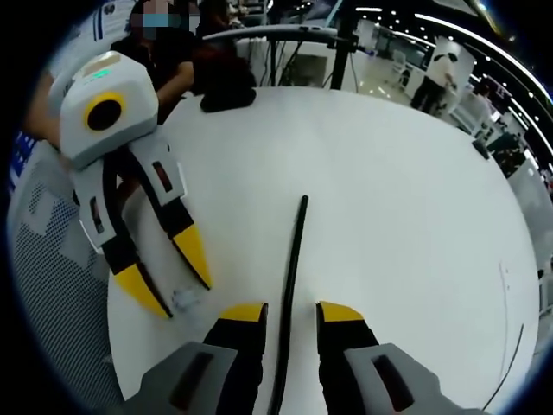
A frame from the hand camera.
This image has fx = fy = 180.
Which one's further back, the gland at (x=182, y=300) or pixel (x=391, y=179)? Pixel (x=391, y=179).
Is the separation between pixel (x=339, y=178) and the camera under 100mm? No.
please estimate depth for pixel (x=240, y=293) Approx. 133mm.
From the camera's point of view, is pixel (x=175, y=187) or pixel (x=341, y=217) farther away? Pixel (x=341, y=217).
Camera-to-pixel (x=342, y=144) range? Approx. 231mm.
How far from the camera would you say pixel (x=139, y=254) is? Approx. 139mm.
